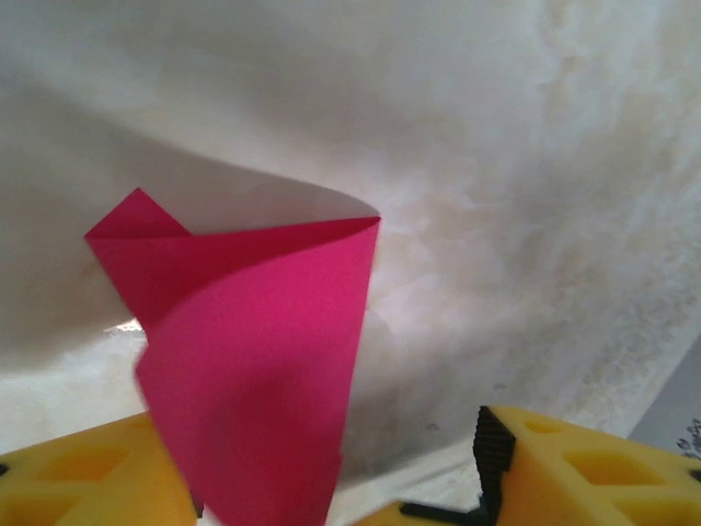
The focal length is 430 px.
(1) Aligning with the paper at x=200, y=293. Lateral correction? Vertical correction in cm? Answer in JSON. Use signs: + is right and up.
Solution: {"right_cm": -3.0, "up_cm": 2.9}
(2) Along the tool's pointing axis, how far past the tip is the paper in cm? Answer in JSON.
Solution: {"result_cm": 0.7}
